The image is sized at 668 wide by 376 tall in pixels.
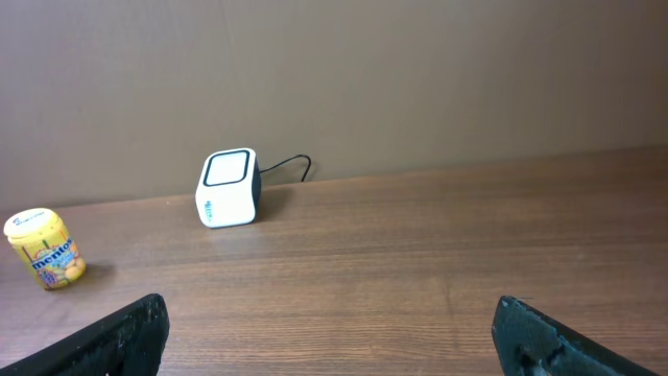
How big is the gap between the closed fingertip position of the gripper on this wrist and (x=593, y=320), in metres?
0.310

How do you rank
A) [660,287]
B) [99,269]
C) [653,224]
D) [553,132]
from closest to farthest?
1. [660,287]
2. [653,224]
3. [99,269]
4. [553,132]

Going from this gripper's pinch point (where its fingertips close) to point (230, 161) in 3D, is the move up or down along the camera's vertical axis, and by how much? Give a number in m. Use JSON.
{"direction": "up", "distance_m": 0.077}

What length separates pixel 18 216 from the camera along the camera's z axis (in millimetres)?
432

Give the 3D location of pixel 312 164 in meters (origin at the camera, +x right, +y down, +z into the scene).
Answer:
(-0.035, -0.042, 0.646)

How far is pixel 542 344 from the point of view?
0.073 meters

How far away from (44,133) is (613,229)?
0.959 meters

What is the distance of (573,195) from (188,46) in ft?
2.110

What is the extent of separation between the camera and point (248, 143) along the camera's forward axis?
640 millimetres

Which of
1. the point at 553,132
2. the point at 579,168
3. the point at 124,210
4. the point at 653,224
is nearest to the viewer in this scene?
the point at 653,224

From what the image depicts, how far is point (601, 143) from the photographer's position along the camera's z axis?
580 millimetres

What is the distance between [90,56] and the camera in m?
0.596

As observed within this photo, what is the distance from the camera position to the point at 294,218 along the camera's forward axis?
20.68 inches

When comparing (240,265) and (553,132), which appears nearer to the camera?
(240,265)

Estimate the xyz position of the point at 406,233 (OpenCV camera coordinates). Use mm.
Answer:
(100, 62, 447)

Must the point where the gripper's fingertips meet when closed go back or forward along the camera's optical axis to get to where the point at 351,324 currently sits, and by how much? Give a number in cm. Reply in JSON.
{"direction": "forward", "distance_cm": 23.1}

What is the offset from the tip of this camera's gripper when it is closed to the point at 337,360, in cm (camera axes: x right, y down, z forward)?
(0.6, 11.5, 19.6)

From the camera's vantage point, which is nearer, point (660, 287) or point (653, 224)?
point (660, 287)

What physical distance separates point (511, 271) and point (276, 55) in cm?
47.0

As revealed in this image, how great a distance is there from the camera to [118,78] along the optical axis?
0.609m

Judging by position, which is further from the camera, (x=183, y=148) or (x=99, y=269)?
(x=183, y=148)

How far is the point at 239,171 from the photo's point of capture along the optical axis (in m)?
0.542

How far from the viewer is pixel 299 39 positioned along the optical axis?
0.553 m

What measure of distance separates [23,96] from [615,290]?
3.123 ft

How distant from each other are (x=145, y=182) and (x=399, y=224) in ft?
1.748

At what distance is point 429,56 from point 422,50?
0.052 feet

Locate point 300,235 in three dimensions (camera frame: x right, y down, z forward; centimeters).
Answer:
(-4.3, 6.9, 48.0)
